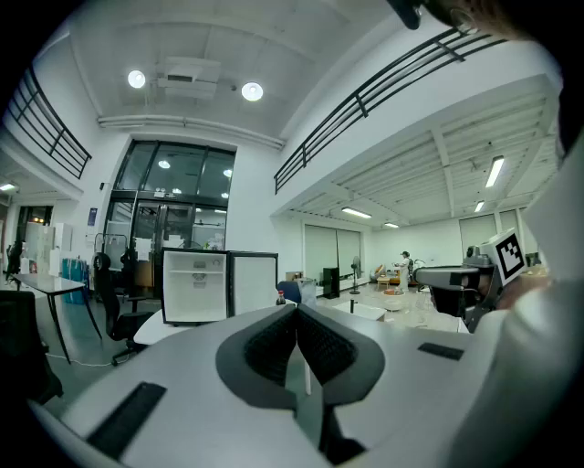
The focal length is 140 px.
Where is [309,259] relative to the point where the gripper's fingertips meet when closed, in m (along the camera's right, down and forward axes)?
(0.552, 0.791, 4.716)

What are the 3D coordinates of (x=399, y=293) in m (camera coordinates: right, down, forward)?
(2.973, 1.656, 3.178)

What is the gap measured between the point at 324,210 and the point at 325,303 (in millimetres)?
3013

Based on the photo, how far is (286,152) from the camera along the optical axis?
4084mm

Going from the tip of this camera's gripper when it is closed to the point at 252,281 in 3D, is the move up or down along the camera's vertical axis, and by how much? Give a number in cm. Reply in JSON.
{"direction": "down", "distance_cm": 26.8}

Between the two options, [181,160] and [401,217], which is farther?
[401,217]

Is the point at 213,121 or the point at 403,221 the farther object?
the point at 403,221

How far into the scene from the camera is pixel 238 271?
33.30 inches

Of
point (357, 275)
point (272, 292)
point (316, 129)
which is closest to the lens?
point (272, 292)

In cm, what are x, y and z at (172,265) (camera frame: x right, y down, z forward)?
(-83.3, 20.8, 76.0)

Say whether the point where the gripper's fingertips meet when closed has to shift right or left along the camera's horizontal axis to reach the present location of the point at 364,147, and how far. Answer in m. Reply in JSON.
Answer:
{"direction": "right", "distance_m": 0.855}

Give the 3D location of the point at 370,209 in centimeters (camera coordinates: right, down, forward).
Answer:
(247.6, -83.4, 413.1)

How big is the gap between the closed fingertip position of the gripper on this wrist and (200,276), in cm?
109.7

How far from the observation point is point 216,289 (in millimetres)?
948

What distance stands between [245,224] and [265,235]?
2.158ft

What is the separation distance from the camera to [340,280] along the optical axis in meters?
5.534

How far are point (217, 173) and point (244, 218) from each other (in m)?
1.766

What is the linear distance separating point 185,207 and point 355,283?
667.9 centimetres

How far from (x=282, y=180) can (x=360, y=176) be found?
7.366 ft

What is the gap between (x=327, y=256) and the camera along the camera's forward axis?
17.259 feet

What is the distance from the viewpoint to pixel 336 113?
202.7 centimetres

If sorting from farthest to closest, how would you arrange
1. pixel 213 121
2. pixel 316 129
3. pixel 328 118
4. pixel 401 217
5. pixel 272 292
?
pixel 401 217 → pixel 213 121 → pixel 316 129 → pixel 328 118 → pixel 272 292

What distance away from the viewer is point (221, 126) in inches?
128.21

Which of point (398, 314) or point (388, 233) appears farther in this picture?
point (388, 233)

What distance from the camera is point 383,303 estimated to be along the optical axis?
328.5cm

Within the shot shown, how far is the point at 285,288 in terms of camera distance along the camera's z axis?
1892 millimetres

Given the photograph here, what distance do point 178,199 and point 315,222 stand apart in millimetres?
4424
